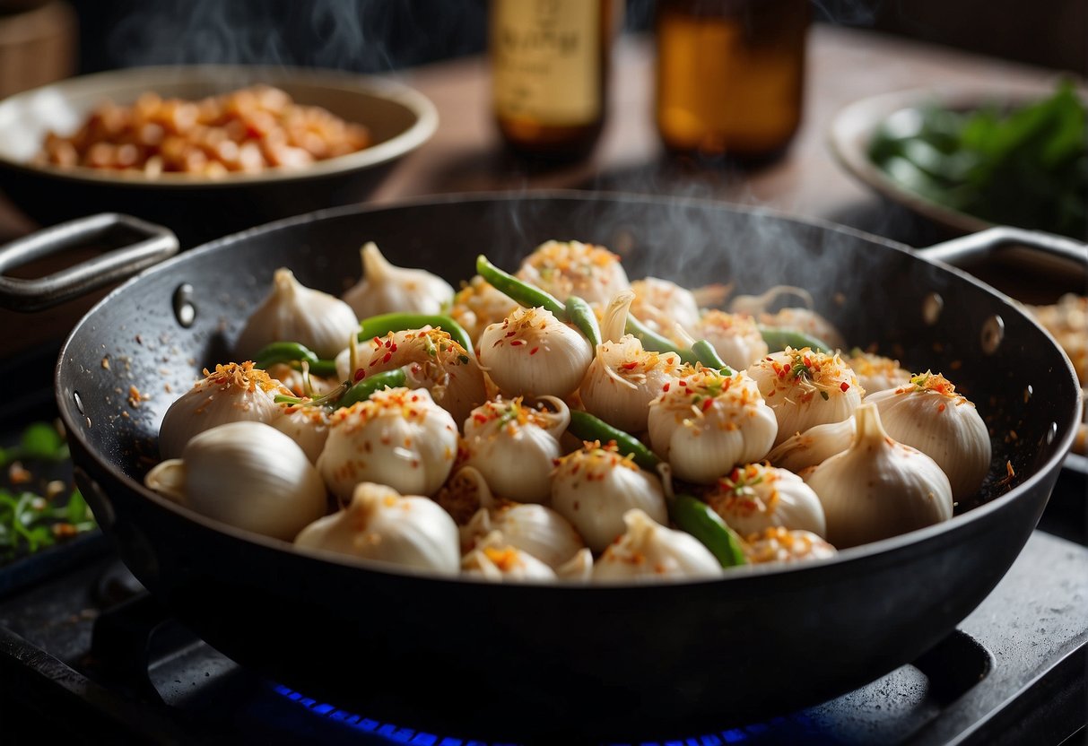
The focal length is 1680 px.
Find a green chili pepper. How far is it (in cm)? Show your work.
Pixel: (413, 325)
Edge pixels: (359, 322), (466, 332)
Apparent size = sqrt((466 - 359)^2 + (332 - 322)^2) = 107 px
Real size ≈ 4.1 cm
Distance from the camera = focal length * real size / apparent size = 1680 * 4.1 / 107 = 64.4 cm
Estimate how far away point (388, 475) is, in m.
0.52
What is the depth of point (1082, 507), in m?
0.68
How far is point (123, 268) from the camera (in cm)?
63.9
